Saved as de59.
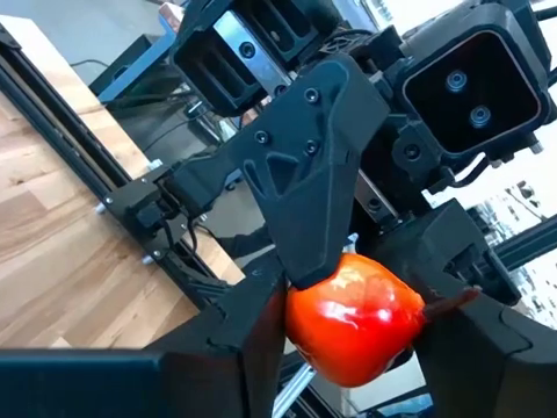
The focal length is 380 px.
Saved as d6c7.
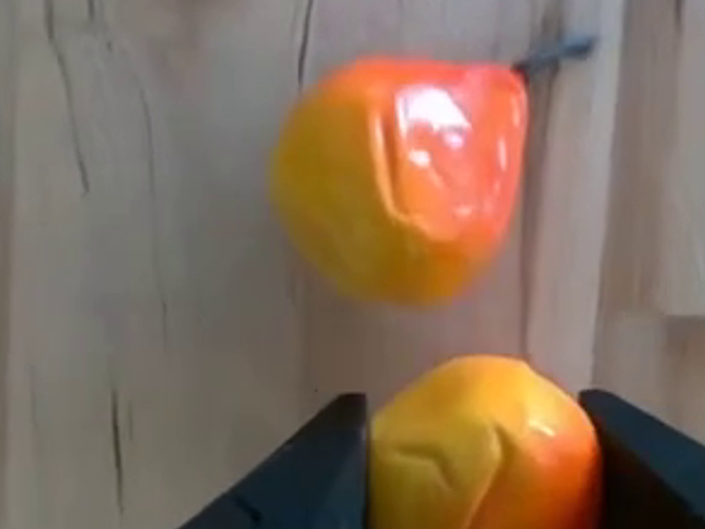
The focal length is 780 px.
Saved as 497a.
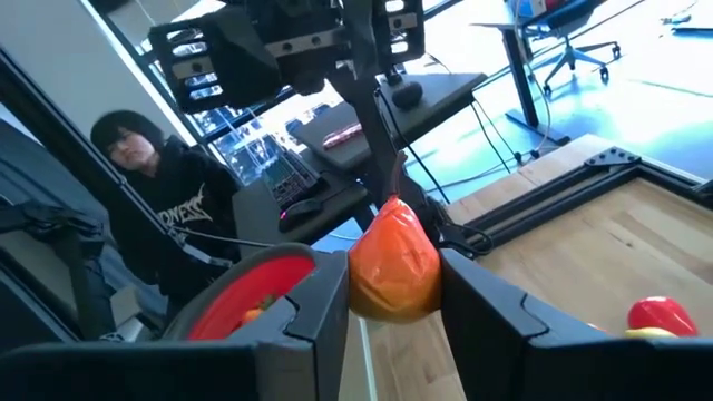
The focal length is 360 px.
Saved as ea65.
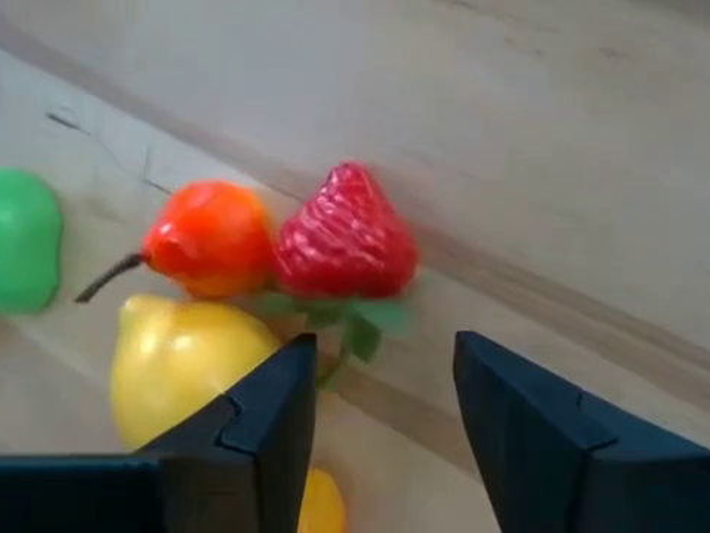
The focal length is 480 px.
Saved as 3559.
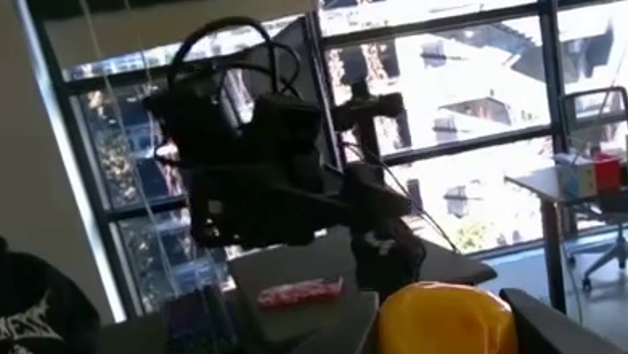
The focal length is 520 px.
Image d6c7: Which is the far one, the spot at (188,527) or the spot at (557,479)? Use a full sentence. In terms of distance to the camera, between the spot at (188,527) and the spot at (557,479) the larger belongs to the spot at (557,479).
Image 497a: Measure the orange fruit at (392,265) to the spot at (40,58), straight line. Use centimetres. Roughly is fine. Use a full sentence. The direct distance between the orange fruit at (392,265) and the spot at (40,58) works out to 358 centimeters.
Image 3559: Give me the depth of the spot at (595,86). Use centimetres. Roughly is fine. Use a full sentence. From where the picture was taken, the spot at (595,86) is about 350 centimeters away.
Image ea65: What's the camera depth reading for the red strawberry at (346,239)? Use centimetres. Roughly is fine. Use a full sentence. The camera is separated from the red strawberry at (346,239) by 10 centimeters.
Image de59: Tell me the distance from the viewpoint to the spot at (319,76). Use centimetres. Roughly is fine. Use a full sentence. Seen from the camera, the spot at (319,76) lies at a depth of 13 centimeters.
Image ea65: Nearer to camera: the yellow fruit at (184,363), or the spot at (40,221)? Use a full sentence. Of the yellow fruit at (184,363) and the spot at (40,221), the lower depth value goes to the yellow fruit at (184,363).
